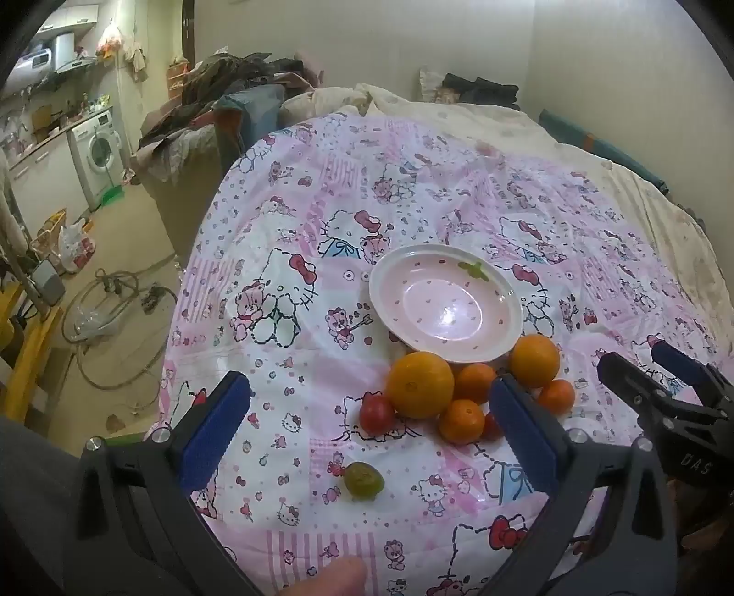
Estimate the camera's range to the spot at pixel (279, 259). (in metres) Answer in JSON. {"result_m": 0.339}
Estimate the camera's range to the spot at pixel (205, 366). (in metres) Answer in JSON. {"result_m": 0.259}
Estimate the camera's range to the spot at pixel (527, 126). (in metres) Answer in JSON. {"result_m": 1.036}
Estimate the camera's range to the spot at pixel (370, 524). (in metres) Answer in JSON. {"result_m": 0.165}
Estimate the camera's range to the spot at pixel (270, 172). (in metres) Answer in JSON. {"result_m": 0.472}
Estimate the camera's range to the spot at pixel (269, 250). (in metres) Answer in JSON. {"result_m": 0.355}
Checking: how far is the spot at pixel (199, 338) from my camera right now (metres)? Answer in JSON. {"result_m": 0.295}
